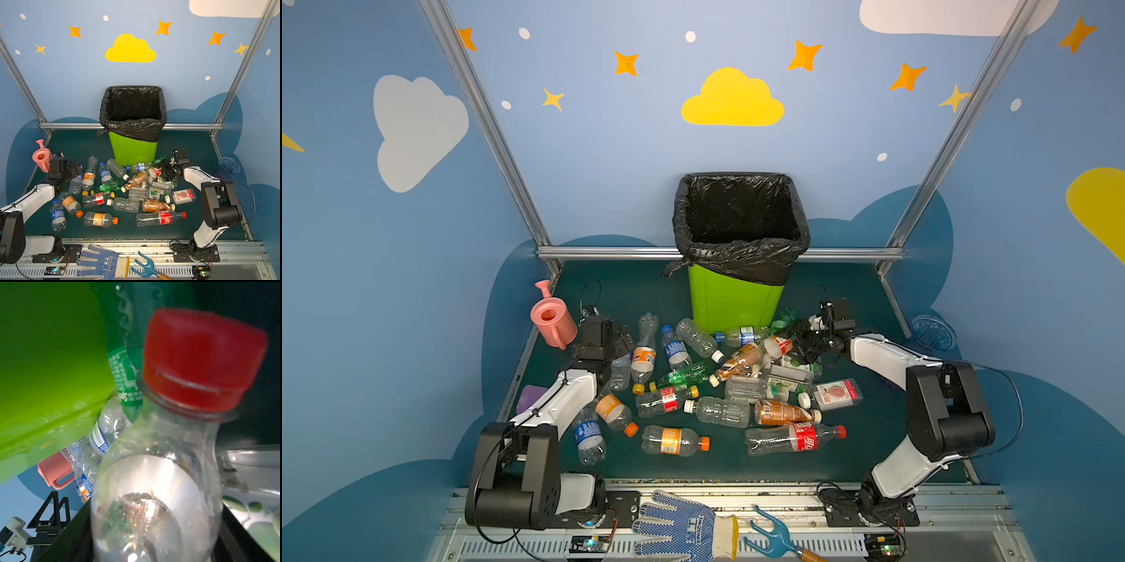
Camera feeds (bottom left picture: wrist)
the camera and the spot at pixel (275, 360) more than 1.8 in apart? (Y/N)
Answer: Y
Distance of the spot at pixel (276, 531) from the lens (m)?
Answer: Roughly 0.077 m.
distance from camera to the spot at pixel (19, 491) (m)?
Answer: Approximately 0.676 m.
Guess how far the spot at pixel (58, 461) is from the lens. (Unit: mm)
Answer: 597 mm or so.
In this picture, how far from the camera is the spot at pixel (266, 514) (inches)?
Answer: Estimated at 3.1 in.
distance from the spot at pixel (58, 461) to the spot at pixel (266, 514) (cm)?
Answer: Around 63.5 cm, point to point.
